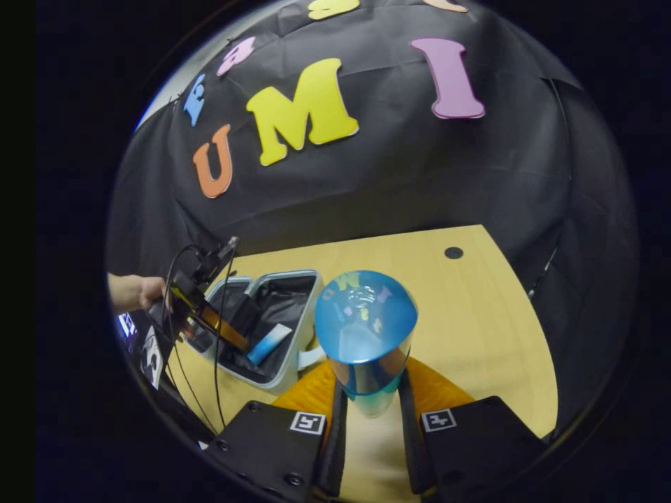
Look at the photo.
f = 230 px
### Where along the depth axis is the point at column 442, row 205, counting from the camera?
68.4 centimetres

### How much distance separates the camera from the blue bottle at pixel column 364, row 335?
6.9 centimetres

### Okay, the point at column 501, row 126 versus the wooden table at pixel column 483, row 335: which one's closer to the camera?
the wooden table at pixel column 483, row 335

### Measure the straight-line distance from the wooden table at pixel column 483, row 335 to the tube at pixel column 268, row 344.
44.6 centimetres

